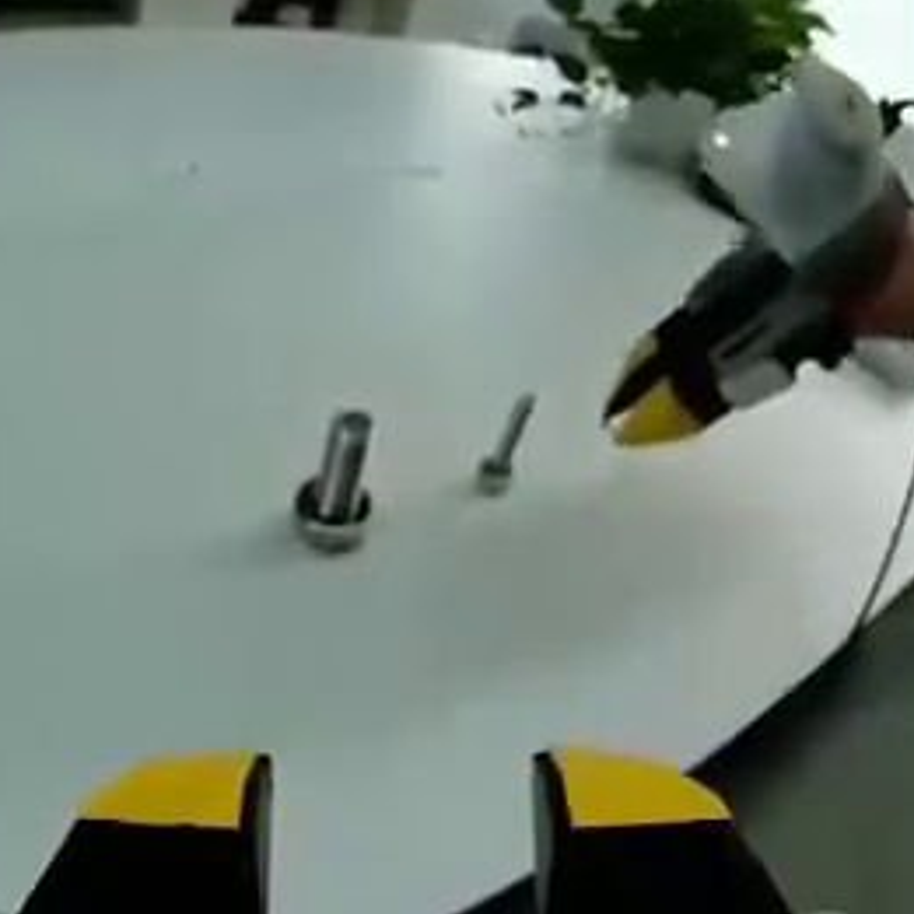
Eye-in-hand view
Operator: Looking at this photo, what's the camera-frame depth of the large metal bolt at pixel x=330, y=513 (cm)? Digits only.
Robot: 33.6
